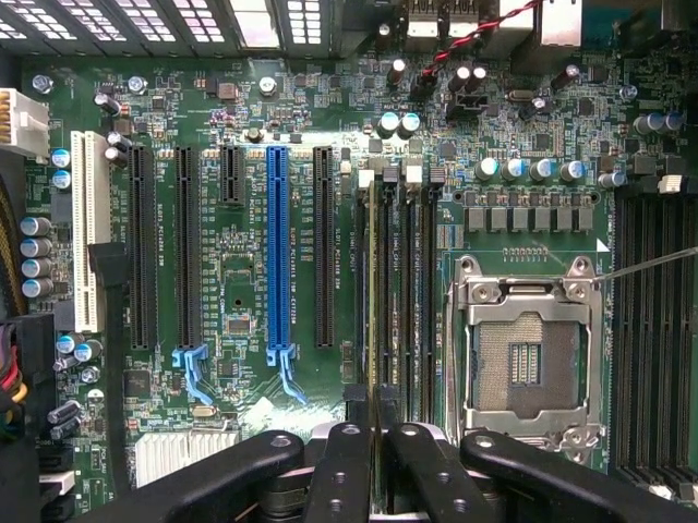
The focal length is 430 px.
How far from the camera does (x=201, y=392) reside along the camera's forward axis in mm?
186

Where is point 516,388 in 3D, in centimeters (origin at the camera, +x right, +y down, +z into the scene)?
(8.0, 5.8, 20.3)

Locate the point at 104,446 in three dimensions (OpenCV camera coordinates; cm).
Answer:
(-11.4, 8.4, 19.9)

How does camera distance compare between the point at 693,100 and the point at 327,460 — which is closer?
the point at 327,460

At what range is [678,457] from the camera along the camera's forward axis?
208mm

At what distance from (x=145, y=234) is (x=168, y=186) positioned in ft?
0.080

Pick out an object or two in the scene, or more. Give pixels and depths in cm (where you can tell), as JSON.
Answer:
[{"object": "empty processor socket", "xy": [526, 355], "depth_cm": 20.4}, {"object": "ram", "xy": [372, 294]}]

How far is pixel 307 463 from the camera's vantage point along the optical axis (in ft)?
0.329

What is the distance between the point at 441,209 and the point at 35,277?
186mm

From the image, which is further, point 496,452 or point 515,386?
point 515,386

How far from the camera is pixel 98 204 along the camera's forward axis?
18.5cm

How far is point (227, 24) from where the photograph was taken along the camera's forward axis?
169 millimetres

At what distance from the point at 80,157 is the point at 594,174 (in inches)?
9.21

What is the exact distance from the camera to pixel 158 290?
0.649ft

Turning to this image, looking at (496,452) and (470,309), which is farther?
(470,309)

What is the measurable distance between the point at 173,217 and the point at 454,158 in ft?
0.437

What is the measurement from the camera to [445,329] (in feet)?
0.666

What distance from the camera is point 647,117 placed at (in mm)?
200
